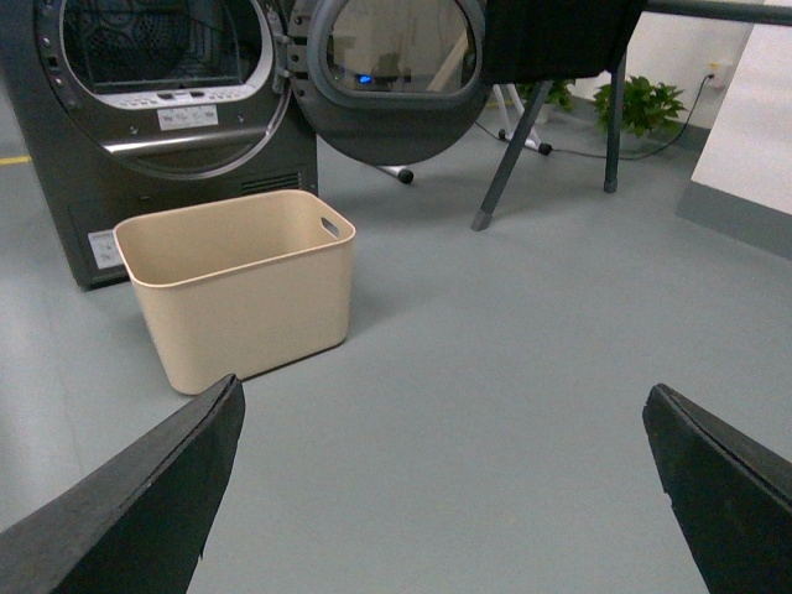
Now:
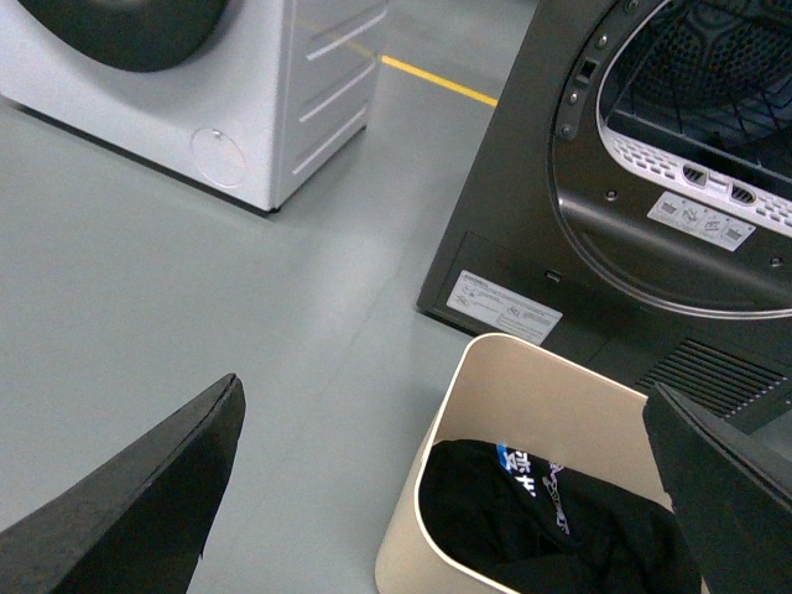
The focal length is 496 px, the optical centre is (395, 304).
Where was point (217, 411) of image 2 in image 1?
on the gripper
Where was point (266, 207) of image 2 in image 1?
hidden
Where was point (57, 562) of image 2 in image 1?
on the gripper
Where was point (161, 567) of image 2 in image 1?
on the gripper
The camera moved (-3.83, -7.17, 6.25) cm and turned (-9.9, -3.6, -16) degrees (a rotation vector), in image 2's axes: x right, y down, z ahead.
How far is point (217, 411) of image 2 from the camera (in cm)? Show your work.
In image 1: it moves with the camera, so can't triangulate
Depth ≈ 8.8 cm
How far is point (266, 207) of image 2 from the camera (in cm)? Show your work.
In image 1: hidden, so can't triangulate
Depth ≈ 95.4 cm
